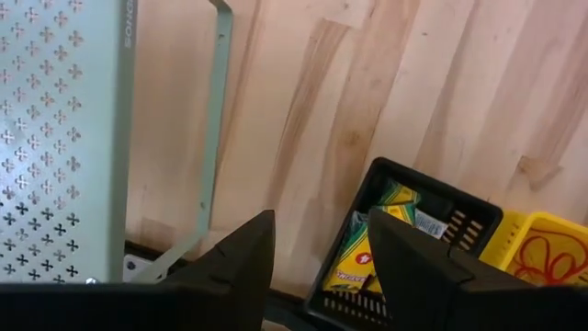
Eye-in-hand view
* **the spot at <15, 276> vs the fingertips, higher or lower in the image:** lower
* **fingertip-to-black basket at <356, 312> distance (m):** 0.209
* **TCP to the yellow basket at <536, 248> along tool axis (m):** 0.132
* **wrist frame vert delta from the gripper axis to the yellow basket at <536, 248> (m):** 0.105 down
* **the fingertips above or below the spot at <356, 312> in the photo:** above
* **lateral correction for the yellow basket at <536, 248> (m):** 0.208 right
